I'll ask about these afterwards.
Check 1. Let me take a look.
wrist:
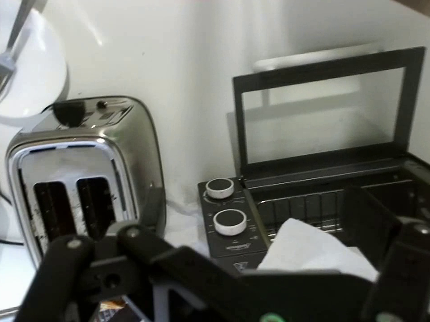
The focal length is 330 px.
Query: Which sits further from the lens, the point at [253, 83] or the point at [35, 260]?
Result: point at [253, 83]
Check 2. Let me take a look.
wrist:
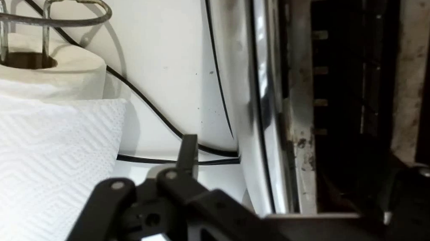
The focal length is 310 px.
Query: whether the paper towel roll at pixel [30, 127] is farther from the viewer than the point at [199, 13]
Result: no
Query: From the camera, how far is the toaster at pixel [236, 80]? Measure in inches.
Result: 5.7
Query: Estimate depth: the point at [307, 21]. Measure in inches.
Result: 4.9
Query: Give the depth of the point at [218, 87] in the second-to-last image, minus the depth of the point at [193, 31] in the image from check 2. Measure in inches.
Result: 8.6
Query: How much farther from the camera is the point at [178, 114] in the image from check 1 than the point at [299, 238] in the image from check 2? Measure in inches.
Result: 17.2
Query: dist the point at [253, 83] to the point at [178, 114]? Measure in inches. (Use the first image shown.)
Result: 5.1
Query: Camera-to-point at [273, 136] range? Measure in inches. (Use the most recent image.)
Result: 5.8
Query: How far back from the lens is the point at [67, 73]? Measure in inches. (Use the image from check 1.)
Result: 19.2
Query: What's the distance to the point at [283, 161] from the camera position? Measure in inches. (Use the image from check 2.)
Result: 6.0
